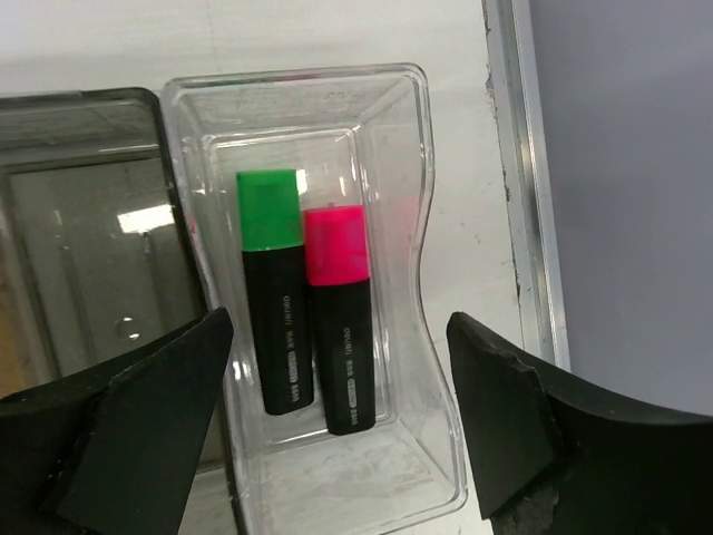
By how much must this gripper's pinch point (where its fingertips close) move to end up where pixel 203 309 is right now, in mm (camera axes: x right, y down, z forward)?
(-61, -1, 40)

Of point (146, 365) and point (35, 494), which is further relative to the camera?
point (146, 365)

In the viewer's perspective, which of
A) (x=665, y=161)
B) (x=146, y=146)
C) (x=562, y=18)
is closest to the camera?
(x=146, y=146)

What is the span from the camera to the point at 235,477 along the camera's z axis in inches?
8.22

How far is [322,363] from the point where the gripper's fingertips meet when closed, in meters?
0.050

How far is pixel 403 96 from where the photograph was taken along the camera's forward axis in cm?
20.4

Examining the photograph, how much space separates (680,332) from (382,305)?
0.477ft

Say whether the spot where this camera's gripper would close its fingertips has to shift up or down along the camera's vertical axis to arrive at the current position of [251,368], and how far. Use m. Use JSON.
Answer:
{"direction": "down", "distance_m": 0.027}

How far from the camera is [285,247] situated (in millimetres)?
180

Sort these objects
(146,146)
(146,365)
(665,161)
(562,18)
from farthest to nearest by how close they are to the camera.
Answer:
(562,18), (665,161), (146,146), (146,365)

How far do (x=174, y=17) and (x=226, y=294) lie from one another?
11.7 centimetres

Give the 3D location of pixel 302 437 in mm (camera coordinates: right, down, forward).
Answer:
(-27, 80, 214)

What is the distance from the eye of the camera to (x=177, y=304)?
0.628 ft

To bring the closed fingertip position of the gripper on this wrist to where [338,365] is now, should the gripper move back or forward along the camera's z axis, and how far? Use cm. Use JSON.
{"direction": "forward", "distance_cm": 4.3}

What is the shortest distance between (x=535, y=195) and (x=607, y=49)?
76 mm

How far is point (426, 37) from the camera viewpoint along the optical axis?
0.204m

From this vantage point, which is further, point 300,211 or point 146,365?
point 300,211

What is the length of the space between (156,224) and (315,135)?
7.9 cm

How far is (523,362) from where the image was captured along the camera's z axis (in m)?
0.099

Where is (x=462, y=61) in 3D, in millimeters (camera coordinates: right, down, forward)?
(51, -103, 210)

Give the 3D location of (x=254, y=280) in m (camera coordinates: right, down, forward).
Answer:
(-0.042, 0.003, 0.178)

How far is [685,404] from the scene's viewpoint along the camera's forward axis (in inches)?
8.45

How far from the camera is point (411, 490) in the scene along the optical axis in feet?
0.774

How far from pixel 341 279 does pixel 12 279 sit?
13.3 cm

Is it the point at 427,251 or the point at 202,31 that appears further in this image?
the point at 427,251

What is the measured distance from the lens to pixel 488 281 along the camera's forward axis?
9.08 inches

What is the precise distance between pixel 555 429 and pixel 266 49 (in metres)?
0.183
